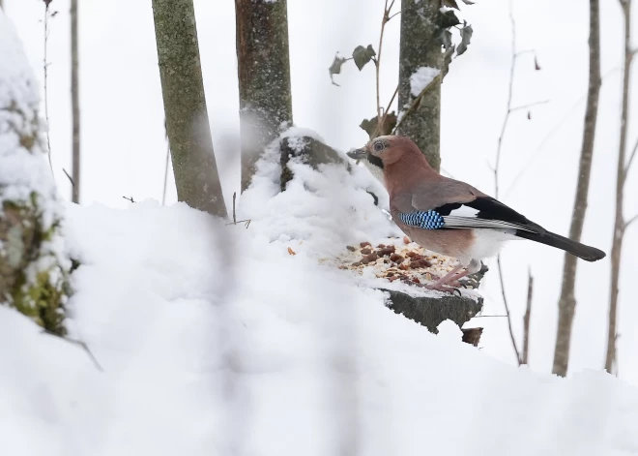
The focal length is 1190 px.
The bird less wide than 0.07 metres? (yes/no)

no

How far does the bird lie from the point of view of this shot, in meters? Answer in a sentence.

Looking through the camera, the bird is about 1.41 metres away.

